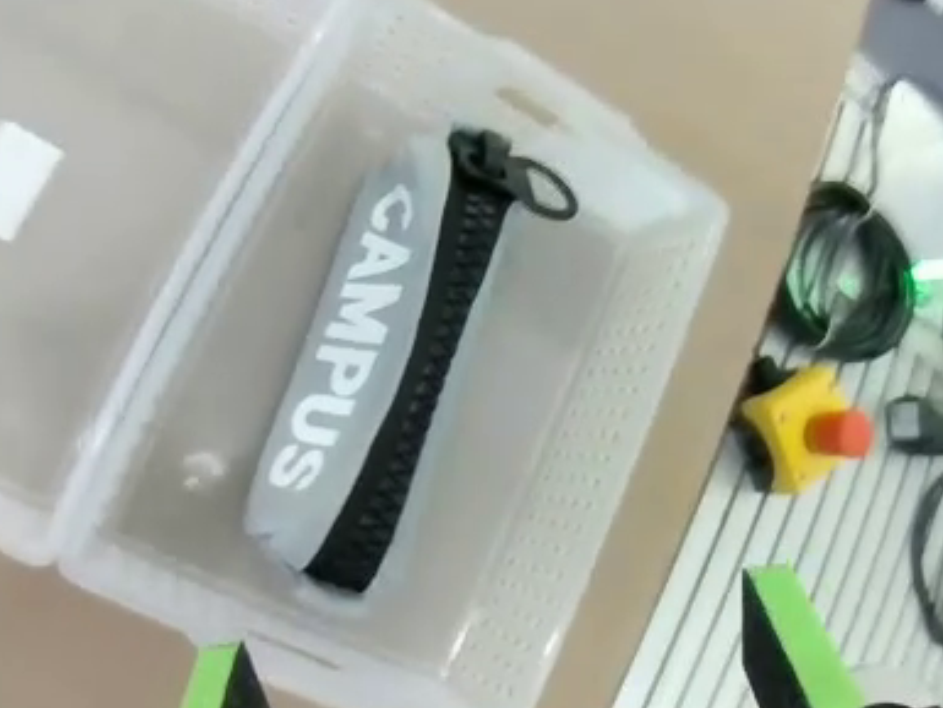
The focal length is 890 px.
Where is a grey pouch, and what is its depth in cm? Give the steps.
Pixel: (344, 444)
Edges: (275, 552), (503, 138)
Size in the image = √((503 - 275)² + (552 - 138)²) = 473 px
Real size ≈ 19.7 cm
Distance = focal length · real size / size in the image = 890 · 19.7 / 473 = 37.1 cm
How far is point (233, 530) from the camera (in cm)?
41.2
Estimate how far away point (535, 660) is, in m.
0.40
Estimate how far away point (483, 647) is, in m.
0.43
